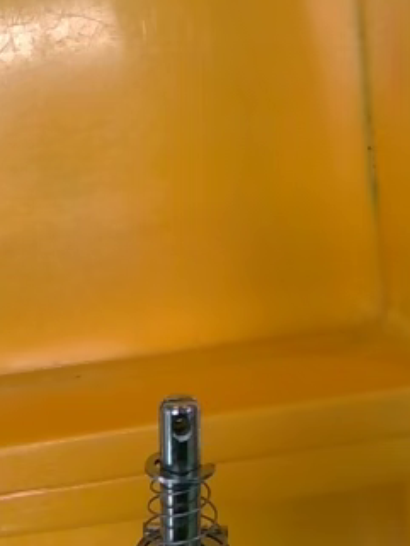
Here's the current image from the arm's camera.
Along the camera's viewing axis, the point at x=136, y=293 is 26 centimeters out.
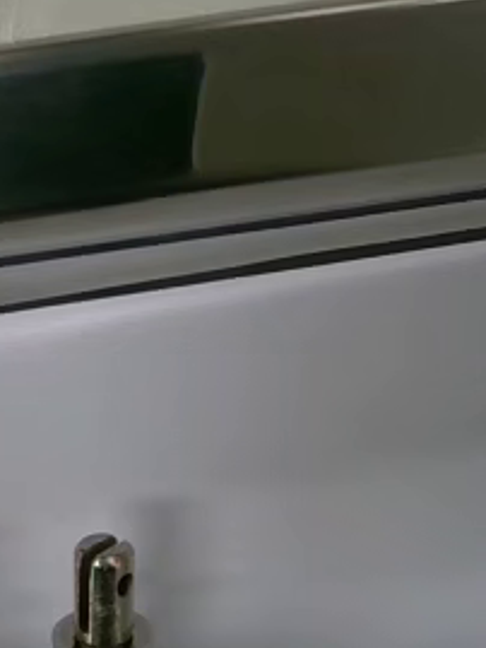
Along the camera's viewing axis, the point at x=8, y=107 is 7 centimeters out.
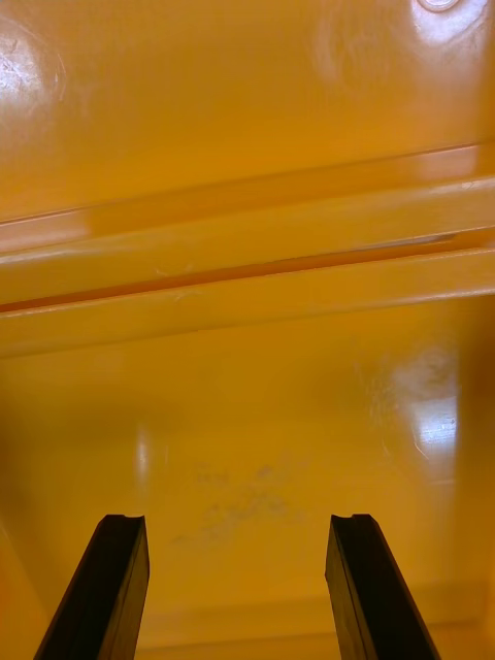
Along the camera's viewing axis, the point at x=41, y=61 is 15 centimeters out.
